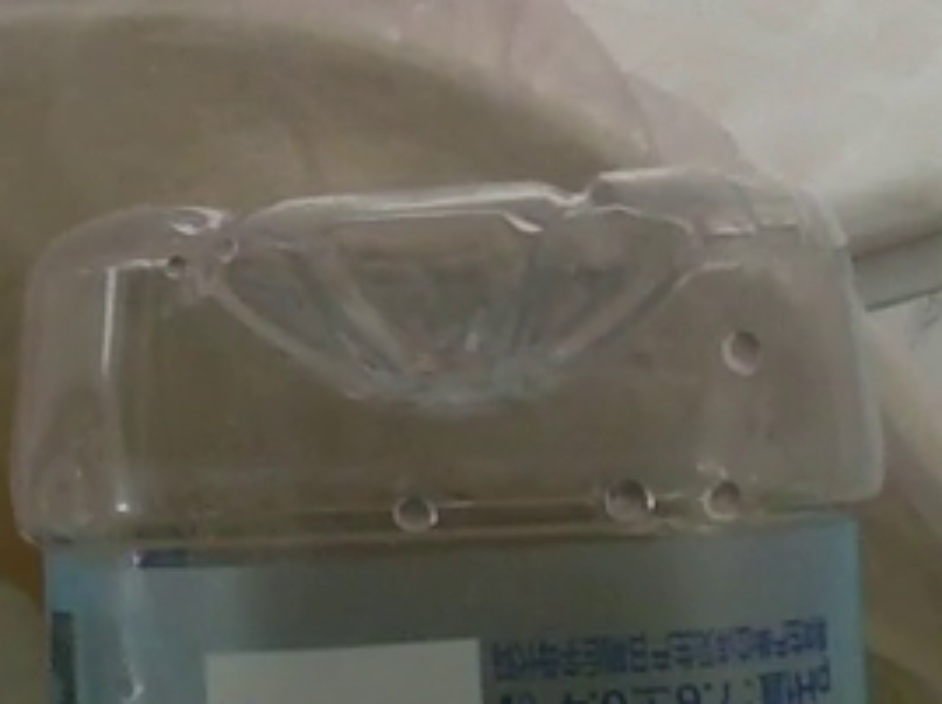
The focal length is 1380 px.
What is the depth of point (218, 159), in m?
0.175
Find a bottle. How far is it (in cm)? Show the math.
Pixel: (439, 502)
Edge pixels: (52, 661), (861, 651)
Span in pixels = sqrt((861 - 52)^2 + (661 - 651)^2) = 809 px
Actual span: about 4.7 cm
Distance = focal length * actual span / span in pixels = 1380 * 4.7 / 809 = 8.0 cm
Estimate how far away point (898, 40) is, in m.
0.390
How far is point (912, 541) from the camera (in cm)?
11.0
